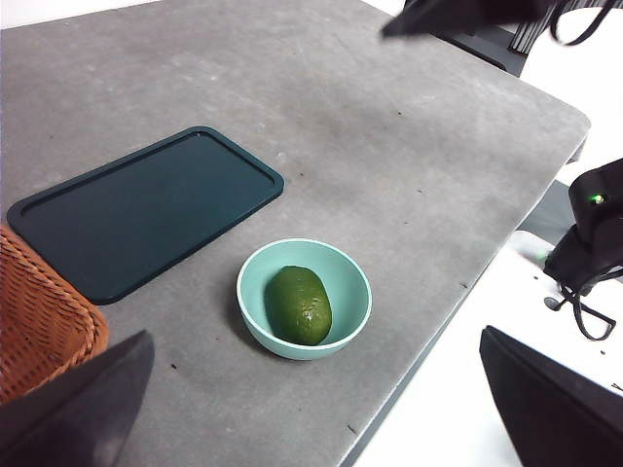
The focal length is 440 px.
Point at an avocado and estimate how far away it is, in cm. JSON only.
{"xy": [298, 305], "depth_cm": 38.9}
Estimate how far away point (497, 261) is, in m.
0.542
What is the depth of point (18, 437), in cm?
7.5
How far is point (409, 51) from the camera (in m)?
0.933
